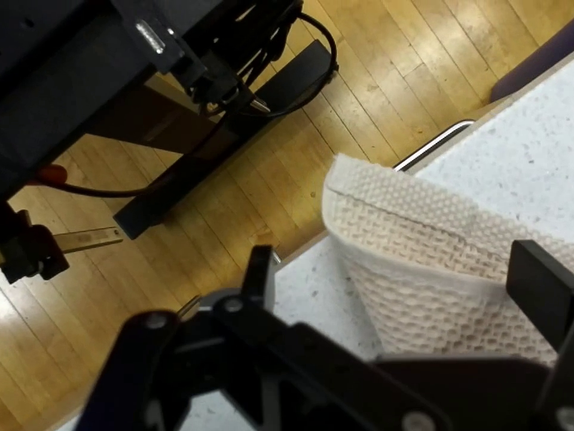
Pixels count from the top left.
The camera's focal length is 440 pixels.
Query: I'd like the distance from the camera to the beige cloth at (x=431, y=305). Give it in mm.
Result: About 163 millimeters
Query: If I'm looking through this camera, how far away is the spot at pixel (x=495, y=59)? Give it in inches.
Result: About 38.4 inches
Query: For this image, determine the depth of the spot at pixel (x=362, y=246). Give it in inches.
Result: About 6.4 inches
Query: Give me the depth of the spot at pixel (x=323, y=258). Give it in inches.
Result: About 7.6 inches
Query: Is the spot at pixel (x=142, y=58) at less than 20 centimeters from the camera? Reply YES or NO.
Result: NO
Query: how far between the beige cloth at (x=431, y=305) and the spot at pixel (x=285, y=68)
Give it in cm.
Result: About 86.6 centimeters
